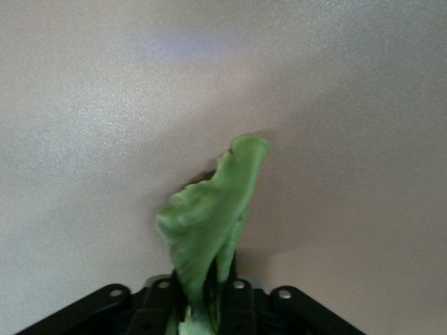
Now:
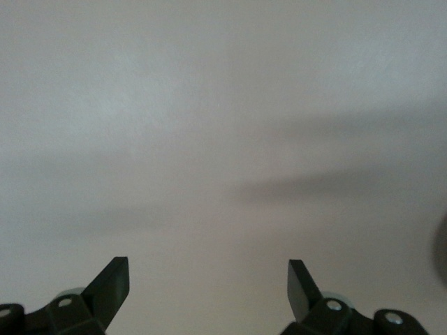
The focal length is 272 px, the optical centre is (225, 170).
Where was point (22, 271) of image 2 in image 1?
out of view
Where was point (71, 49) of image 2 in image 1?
out of view
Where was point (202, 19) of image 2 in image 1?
out of view
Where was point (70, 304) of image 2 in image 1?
on the gripper
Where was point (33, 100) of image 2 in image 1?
out of view
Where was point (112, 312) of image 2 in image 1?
on the gripper
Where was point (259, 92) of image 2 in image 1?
[133, 223]
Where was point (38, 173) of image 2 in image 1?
out of view
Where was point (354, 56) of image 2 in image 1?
[323, 52]
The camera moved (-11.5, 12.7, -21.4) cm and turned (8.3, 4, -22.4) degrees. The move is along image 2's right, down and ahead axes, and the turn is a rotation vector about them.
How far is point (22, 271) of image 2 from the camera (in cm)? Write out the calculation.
In image 1: out of view, so can't triangulate
Depth by eye ≈ 42.8 cm
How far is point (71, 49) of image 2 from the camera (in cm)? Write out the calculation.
In image 1: out of view, so can't triangulate
Depth by eye ≈ 35.1 cm
